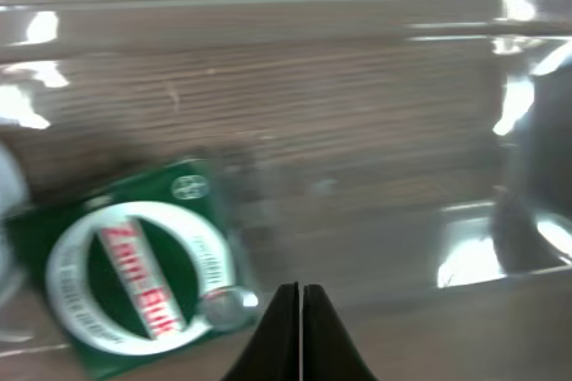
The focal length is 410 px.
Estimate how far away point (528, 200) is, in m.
0.187
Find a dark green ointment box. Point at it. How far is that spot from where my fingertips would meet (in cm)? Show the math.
Where the fingertips would meet: pixel (301, 304), depth ≈ 9.5 cm
Dark green ointment box: pixel (124, 252), depth ≈ 12.8 cm
Forward = object depth - fingertip depth = 12.8 - 9.5 = 3.3 cm
Right of the fingertips ≈ -5.5 cm
Down from the fingertips ≈ -0.5 cm
Total distance = √(forward² + right² + down²) = √(3.3² + (-5.5)² + (-0.5)²) = 6.4 cm
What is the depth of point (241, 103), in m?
0.157
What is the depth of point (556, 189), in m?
0.188
